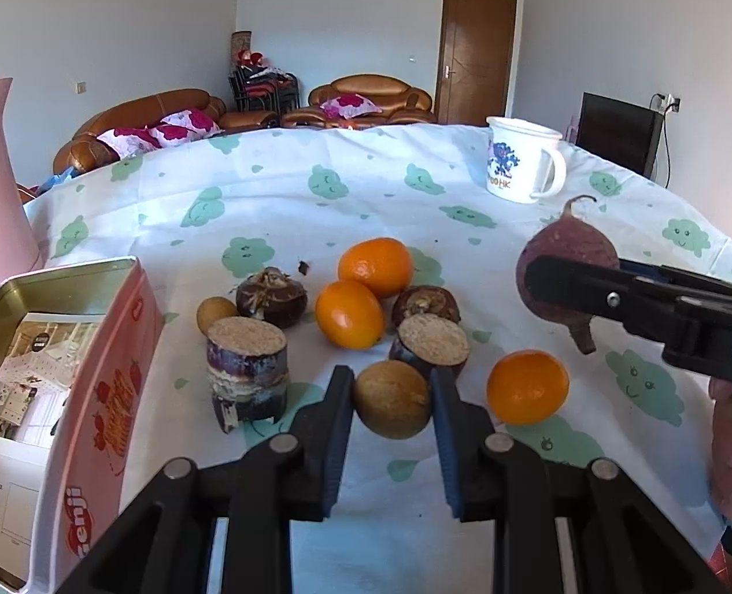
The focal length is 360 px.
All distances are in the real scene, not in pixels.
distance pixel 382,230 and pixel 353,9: about 4.38m
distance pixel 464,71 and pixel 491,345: about 4.39m
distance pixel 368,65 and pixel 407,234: about 4.22m
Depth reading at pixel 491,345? about 0.20m
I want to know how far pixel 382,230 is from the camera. about 0.31m
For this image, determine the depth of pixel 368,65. about 3.55m
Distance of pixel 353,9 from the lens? about 3.16m
